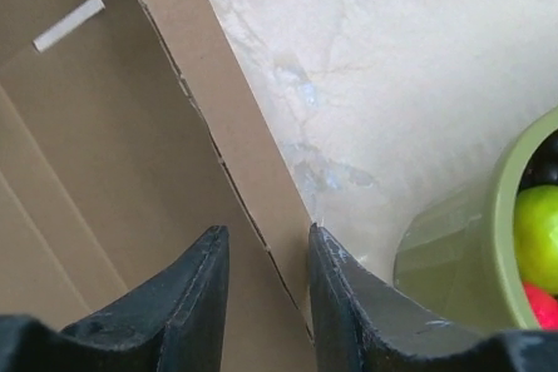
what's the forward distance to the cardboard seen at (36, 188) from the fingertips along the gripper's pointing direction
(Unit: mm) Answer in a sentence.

The forward distance from the fingertips along the gripper's pointing direction to the cardboard seen at (36, 188) is 58 mm.

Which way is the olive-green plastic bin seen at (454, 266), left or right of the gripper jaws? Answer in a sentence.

Horizontally, the olive-green plastic bin seen at (454, 266) is offset from the gripper to the right.

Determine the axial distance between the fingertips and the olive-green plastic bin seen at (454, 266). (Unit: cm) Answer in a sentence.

Measured along the approach axis, the fingertips are short of the olive-green plastic bin seen at (454, 266) by 4.8 cm.

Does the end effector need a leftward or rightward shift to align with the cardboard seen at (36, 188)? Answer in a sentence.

From the hand's current position, the cardboard seen at (36, 188) is to the left.

